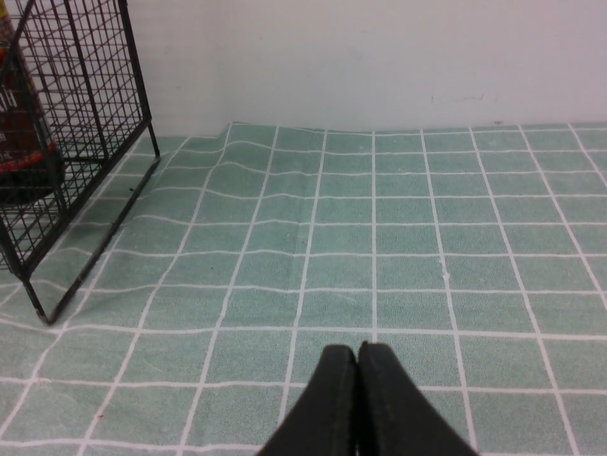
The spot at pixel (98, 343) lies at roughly 0.353 m from the camera.
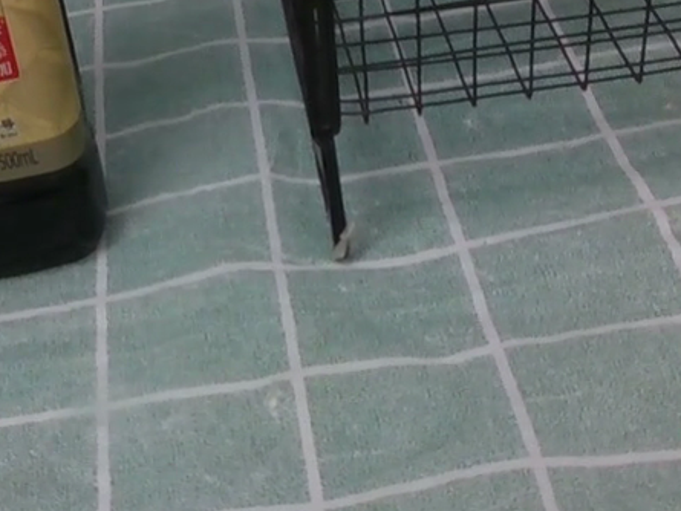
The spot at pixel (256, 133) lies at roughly 0.412 m from the camera.
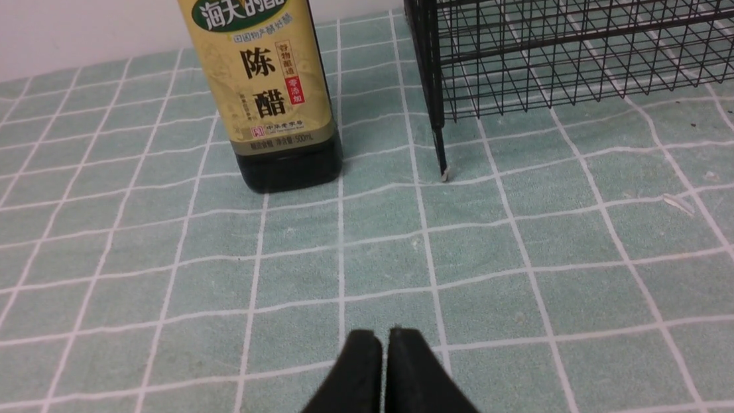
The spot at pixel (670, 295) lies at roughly 0.277 m from the camera.
